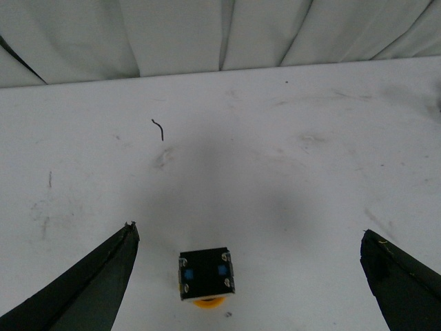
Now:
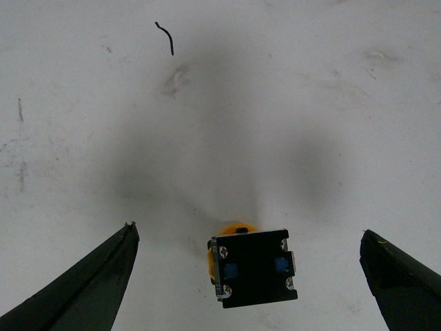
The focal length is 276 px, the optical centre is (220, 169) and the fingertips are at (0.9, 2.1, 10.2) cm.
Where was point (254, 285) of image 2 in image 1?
[203, 284]
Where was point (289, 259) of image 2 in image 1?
[227, 266]
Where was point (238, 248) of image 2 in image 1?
[194, 259]
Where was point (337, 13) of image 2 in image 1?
[279, 111]
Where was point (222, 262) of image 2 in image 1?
[183, 269]
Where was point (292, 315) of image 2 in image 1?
out of view
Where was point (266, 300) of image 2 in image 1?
[211, 293]
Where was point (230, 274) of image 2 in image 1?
[188, 277]
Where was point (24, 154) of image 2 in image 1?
[48, 211]
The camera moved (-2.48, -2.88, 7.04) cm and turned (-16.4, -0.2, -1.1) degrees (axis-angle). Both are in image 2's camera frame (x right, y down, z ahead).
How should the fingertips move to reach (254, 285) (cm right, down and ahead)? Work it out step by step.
Same point in image 1: (203, 284)
Lens distortion: small
With the camera's turn undone = (203, 284) rotated by (16.4, 0.2, 1.1) degrees = (204, 199)
Shift in y = 199 - 285 = -86 px
Pixels from centre = 199 - 169 = 30 px
Depth = (focal length × move down - pixels from centre × move ahead) / shift = (276 × (-2.88) - 30 × 7.04) / (-86) = (-794.88 - 211.2) / (-86) = -1006.08 / (-86) = 11.7 cm
Right of the camera = (x - centre x) × depth / focal length = (254 - 220) × 11.7 / 276 = 1.4 cm
Down from the camera = (y - centre y) × depth / focal length = (285 - 169) × 11.7 / 276 = 4.9 cm
Offset = (right, down, depth) - fingertips = (1.4, 4.9, 11.7) - (0.9, 2.1, 10.2) = (0.5, 2.8, 1.5) cm
Is that point where the fingertips would close? no
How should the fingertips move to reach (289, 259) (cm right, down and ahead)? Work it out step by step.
Same point in image 1: (227, 266)
Lens distortion: small
With the camera's turn undone = (227, 266) rotated by (16.4, 0.2, 1.1) degrees = (227, 183)
Shift in y = 183 - 259 = -76 px
Pixels from centre = 183 - 169 = 14 px
Depth = (focal length × move down - pixels from centre × move ahead) / shift = (276 × (-2.88) - 14 × 7.04) / (-76) = (-794.88 - 98.56) / (-76) = -893.44 / (-76) = 11.8 cm
Right of the camera = (x - centre x) × depth / focal length = (289 - 220) × 11.8 / 276 = 3.0 cm
Down from the camera = (y - centre y) × depth / focal length = (259 - 169) × 11.8 / 276 = 3.8 cm
Offset = (right, down, depth) - fingertips = (3.0, 3.8, 11.8) - (0.9, 2.1, 10.2) = (2.1, 1.7, 1.6) cm
Is that point where the fingertips would close? no
